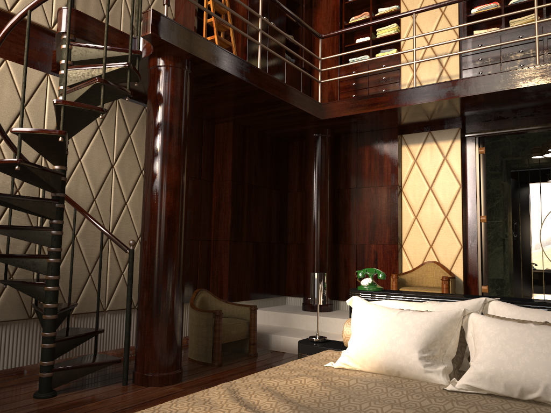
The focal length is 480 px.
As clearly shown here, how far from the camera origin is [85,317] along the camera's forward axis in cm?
369

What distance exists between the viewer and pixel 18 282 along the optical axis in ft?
9.73

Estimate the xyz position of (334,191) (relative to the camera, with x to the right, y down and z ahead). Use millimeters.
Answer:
(657, -165, 5324)

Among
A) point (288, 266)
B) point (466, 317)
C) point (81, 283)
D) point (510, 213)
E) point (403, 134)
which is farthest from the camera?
point (510, 213)

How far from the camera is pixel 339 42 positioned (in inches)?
222

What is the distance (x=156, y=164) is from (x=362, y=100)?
7.25 ft

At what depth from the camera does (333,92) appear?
561 cm

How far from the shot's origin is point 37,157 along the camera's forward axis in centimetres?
340

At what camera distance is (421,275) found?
15.2 ft

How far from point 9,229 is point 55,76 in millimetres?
1431

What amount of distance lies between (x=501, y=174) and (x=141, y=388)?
4959 mm

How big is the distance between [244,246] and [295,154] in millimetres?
1382

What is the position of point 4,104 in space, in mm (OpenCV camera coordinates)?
(-1830, -692, 3223)

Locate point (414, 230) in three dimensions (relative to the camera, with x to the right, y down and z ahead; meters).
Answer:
(1.41, 0.24, 4.87)

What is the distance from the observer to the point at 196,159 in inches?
187

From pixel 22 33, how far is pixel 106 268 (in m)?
1.86

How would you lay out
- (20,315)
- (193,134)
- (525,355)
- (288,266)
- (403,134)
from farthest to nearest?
(288,266) > (403,134) > (193,134) > (20,315) > (525,355)

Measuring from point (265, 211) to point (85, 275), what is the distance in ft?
7.05

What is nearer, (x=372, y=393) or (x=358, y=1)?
(x=372, y=393)

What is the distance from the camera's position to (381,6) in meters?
5.72

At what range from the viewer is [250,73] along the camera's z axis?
3794 millimetres

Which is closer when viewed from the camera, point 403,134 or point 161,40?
point 161,40

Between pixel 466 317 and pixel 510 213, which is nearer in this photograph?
pixel 466 317
